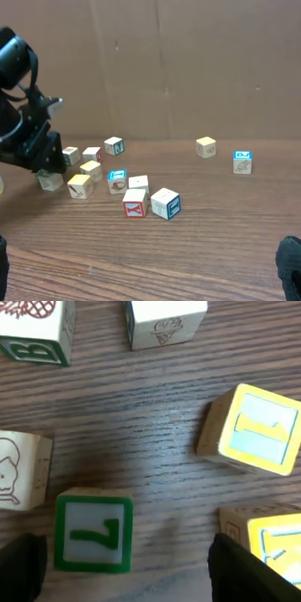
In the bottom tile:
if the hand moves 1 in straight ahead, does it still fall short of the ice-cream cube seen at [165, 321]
yes
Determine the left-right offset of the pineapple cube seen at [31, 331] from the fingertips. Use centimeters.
From here, 3.4 cm to the left.
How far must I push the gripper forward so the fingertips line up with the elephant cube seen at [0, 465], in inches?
Approx. 0.9 in.
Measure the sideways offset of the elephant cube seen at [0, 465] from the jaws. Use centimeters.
About 4.5 cm to the left, I think.
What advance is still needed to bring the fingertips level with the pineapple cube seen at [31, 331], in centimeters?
Roughly 4.9 cm.
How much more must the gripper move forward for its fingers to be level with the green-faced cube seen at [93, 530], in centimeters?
Around 0.9 cm to go.
